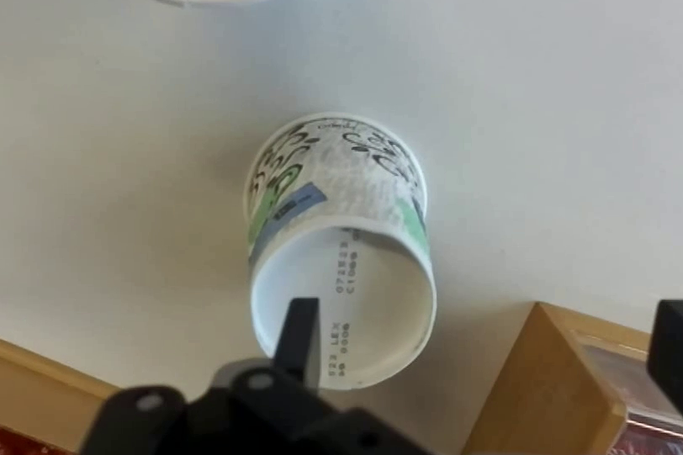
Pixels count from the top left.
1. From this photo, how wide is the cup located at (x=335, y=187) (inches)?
approx. 2.4 inches
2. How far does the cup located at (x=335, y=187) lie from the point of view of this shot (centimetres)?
approx. 21.3 centimetres
